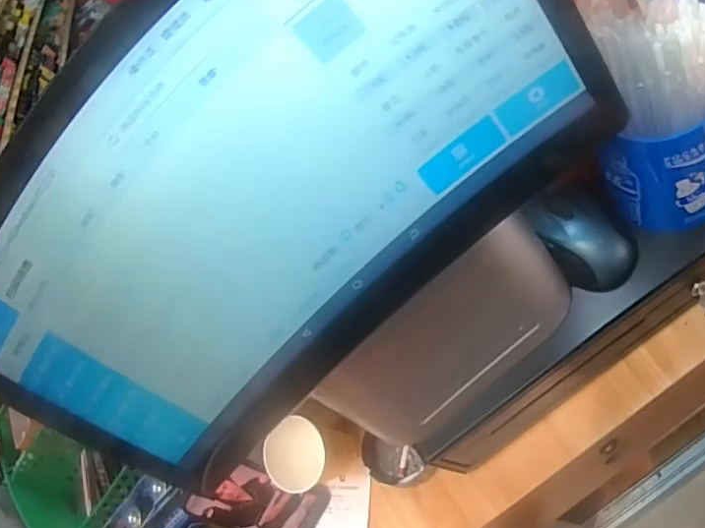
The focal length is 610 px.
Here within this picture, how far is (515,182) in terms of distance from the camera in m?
0.345

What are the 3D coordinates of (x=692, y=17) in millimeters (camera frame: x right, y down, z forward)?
(192, -170, 319)

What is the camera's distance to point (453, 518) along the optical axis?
53.7 centimetres

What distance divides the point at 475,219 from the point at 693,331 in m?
0.287

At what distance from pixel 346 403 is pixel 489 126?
9.18 inches

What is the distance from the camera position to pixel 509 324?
1.464 feet

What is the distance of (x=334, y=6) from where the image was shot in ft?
0.891

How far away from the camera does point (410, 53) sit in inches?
11.42

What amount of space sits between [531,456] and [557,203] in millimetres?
232

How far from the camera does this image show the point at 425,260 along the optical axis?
35.8cm

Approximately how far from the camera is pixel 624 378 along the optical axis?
19.75 inches

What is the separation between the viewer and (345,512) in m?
0.610

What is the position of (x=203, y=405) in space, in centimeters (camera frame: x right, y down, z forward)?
(-9.4, 7.9, 35.7)

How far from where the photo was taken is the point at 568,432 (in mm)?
506

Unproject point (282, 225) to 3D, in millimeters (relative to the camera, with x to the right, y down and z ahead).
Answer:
(-37, -21, 317)
